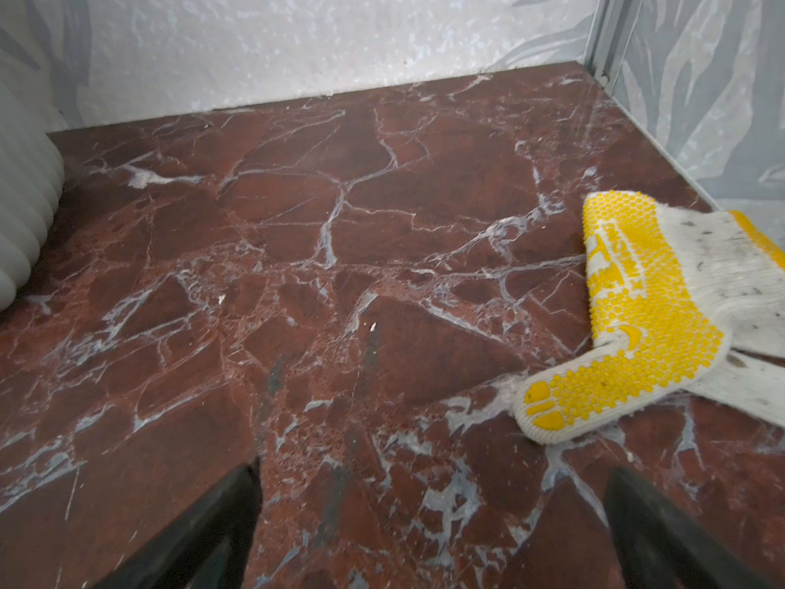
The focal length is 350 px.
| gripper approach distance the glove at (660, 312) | 0.094 meters. |
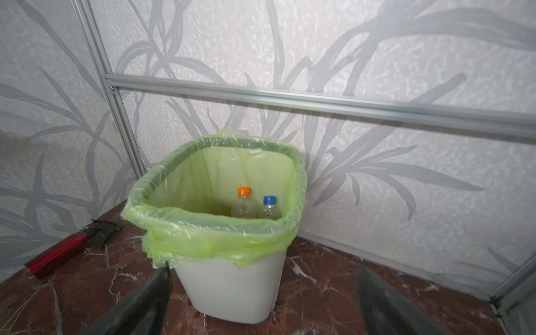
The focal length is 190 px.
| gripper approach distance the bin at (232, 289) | 0.135 meters. |
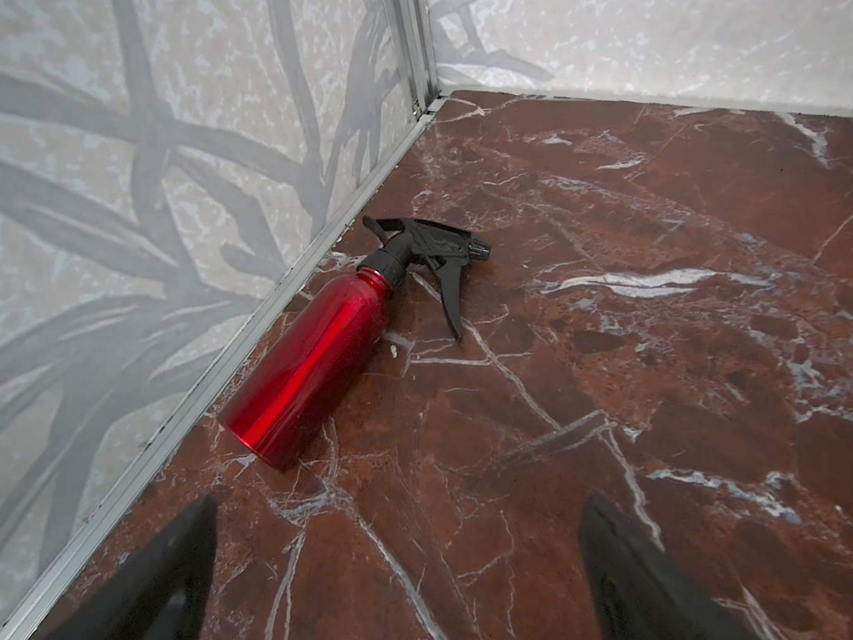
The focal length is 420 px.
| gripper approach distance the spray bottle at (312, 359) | 0.131 meters. |
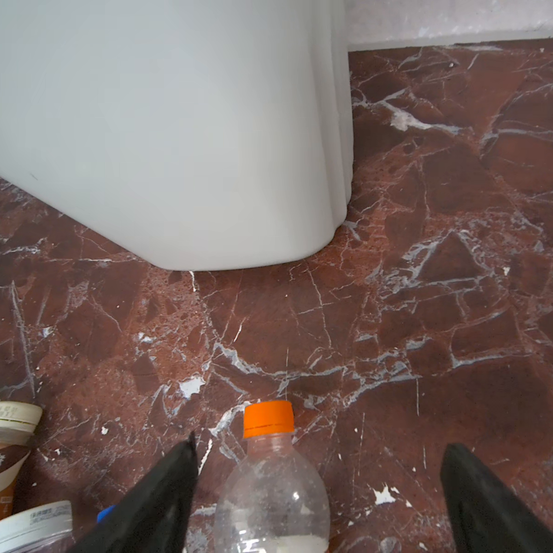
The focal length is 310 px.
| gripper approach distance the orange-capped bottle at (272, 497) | 0.032 meters. |
